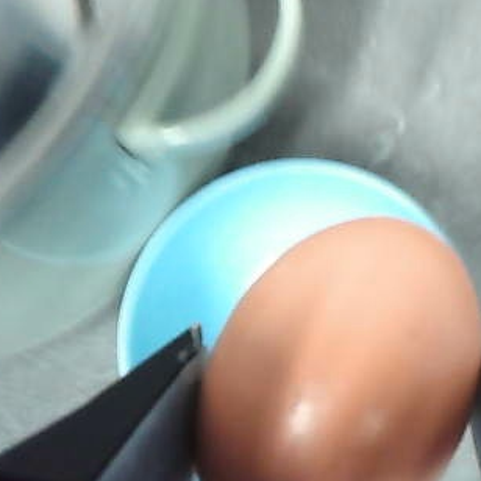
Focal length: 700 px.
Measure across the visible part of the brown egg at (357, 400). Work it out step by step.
True span ≈ 4.0 cm
Opposite edges: (222, 333), (454, 449)
Apparent span = √((454 − 222)² + (449 − 333)²) = 259 px
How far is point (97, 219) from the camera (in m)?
0.204
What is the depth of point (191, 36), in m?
0.197
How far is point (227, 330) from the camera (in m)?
0.112
